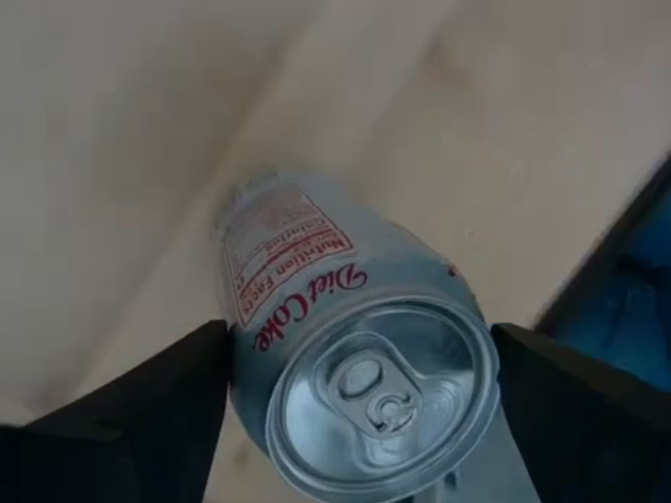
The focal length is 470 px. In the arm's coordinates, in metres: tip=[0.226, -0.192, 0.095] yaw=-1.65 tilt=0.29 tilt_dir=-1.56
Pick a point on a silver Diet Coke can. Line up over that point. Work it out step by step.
Silver Diet Coke can: at (339, 346)
Going straight down, the gripper lands at: (371, 345)
Gap right in the picture ~ -0.011 m
Gap up in the picture ~ 0.006 m
Picture right, in the arm's axes = (cos(yaw), sin(yaw)) = (cos(-1.65), sin(-1.65)) = (-0.079, -0.997)
Picture up, in the arm's axes = (-sin(yaw), cos(yaw)) = (0.997, -0.079)
Move = gap right * picture right + gap up * picture up = -0.011 * (-0.079, -0.997) + 0.006 * (0.997, -0.079) = (0.007, 0.010) m
Target = tip + move = (0.226, -0.192) + (0.007, 0.010) = (0.233, -0.182) m
Distance to move = sqrt(0.007**2 + 0.010**2) = 0.012 m
Already lined up (within 0.02 m)? 0.012 < 0.02, so yes
